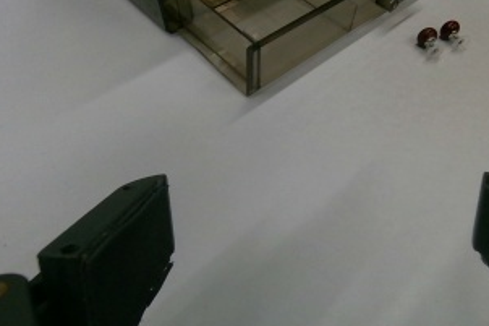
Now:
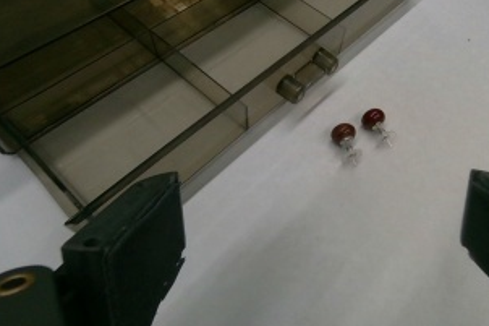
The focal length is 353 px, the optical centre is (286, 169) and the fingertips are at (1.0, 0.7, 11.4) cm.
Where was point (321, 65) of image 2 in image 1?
out of view
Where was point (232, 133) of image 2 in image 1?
[337, 34]
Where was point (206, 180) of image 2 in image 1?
[315, 65]
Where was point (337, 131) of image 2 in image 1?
[423, 33]
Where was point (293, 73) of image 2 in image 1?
out of view
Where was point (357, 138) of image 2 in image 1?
[437, 41]
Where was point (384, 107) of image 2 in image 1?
[459, 20]
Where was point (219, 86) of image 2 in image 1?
out of view
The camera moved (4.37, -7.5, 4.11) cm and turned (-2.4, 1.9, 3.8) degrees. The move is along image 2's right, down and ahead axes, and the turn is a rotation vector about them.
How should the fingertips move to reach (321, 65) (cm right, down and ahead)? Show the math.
Same point in image 1: out of view, so can't triangulate
Depth by eye ≈ 16.8 cm
Right of the camera = (x − centre x) × depth / focal length = (321 − 286) × 16.8 / 353 = 1.7 cm
Down from the camera = (y − centre y) × depth / focal length = (65 − 169) × 16.8 / 353 = -4.9 cm
Offset = (right, down, depth) − fingertips = (1.7, -4.9, 16.8) − (1.0, 0.7, 11.4) = (0.7, -5.6, 5.4) cm
Would the fingertips close on that exact spot? no
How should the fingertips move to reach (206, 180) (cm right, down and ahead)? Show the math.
Same point in image 1: (315, 65)
Lens distortion: small
With the camera's turn undone = (315, 65) rotated by (2.4, -1.9, -3.8) degrees = (296, 48)
Shift in y = 48 − 180 = -132 px
Pixels from centre = 48 − 169 = -121 px
Depth = (focal length × move down − pixels from centre × move ahead) / shift = (353 × (-7.5) − (-121) × 4.11) / (-132) = (-2647.5 − (-497.31)) / (-132) = -2150.19 / (-132) = 16.3 cm
Right of the camera = (x − centre x) × depth / focal length = (206 − 286) × 16.3 / 353 = -3.7 cm
Down from the camera = (y − centre y) × depth / focal length = (180 − 169) × 16.3 / 353 = 0.5 cm
Offset = (right, down, depth) − fingertips = (-3.7, 0.5, 16.3) − (1.0, 0.7, 11.4) = (-4.7, -0.2, 4.9) cm
Would the fingertips close on that exact spot? no
